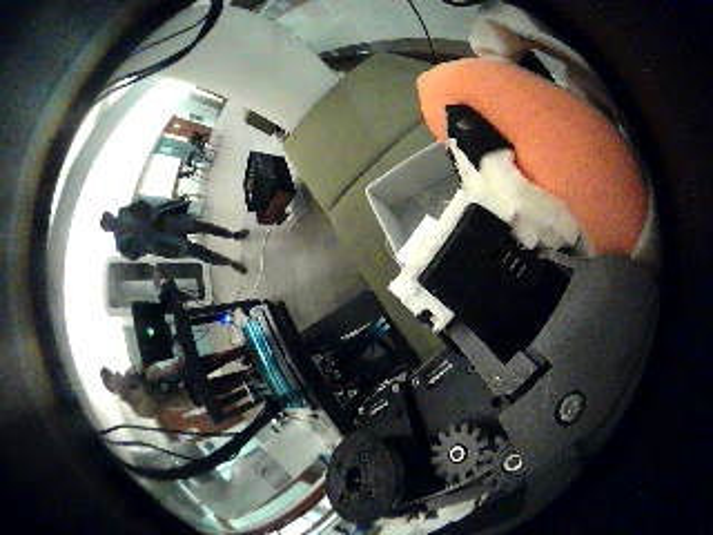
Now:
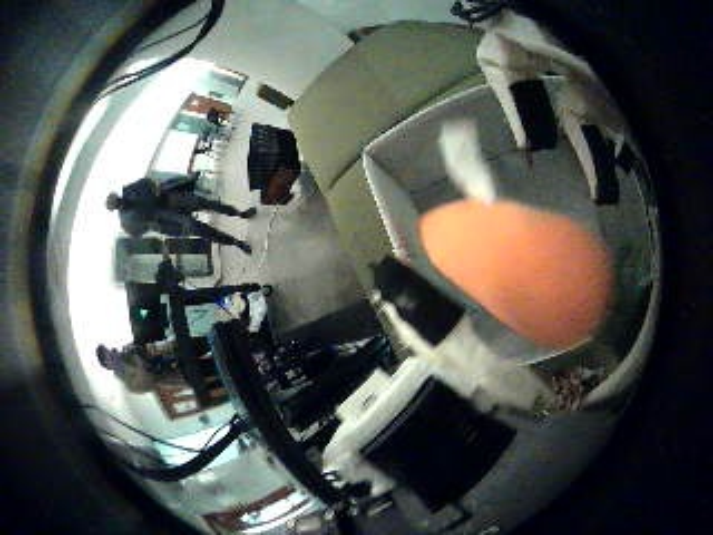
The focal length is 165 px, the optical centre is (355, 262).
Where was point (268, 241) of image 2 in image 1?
[264, 261]
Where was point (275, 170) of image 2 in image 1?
[273, 193]
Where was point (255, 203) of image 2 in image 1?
[247, 226]
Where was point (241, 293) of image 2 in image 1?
[243, 308]
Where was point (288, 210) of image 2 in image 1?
[283, 230]
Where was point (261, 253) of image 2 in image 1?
[257, 272]
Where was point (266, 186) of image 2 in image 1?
[263, 208]
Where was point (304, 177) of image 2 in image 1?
[297, 199]
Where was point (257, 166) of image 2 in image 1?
[257, 190]
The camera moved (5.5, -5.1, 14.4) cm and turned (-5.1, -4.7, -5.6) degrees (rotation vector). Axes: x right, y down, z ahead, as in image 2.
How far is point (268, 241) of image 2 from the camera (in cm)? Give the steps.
In image 1: (264, 261)
Lens distortion: too large to triangulate
Depth by eye ≈ 154.7 cm
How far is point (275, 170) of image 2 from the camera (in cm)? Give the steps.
In image 1: (273, 193)
Lens distortion: too large to triangulate
Depth by eye ≈ 81.8 cm
